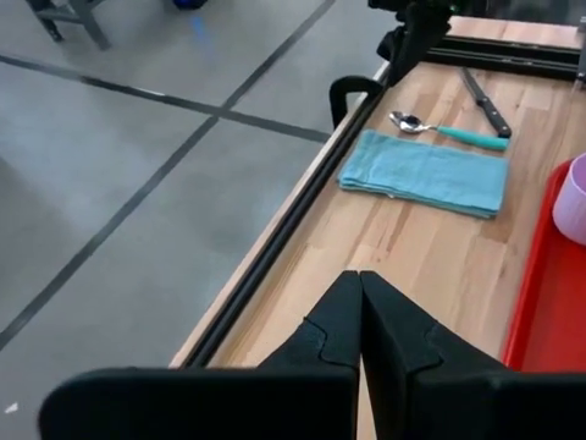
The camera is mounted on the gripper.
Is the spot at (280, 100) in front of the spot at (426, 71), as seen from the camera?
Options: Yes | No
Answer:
No
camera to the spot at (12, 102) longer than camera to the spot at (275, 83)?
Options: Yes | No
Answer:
Yes
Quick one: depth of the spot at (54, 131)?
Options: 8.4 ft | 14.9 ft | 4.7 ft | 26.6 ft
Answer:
8.4 ft
